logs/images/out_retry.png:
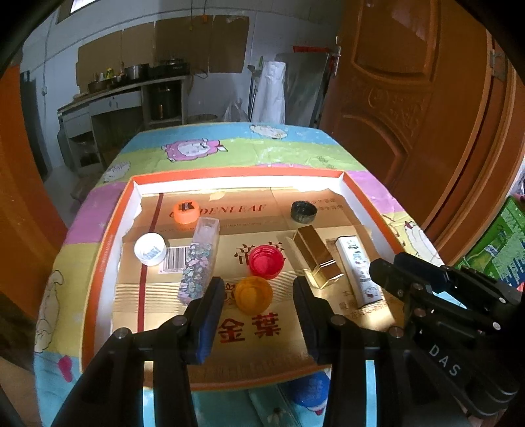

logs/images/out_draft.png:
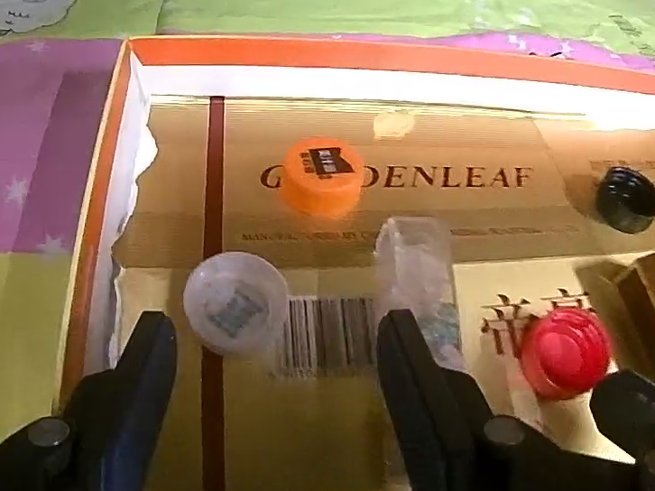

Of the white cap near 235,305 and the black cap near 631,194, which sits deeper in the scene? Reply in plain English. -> It would be the black cap.
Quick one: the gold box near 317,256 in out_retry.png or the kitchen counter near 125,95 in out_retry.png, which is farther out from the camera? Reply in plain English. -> My answer is the kitchen counter.
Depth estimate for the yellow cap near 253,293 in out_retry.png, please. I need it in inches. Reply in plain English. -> Estimated at 6.1 inches.
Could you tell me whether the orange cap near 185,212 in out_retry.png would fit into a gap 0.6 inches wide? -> no
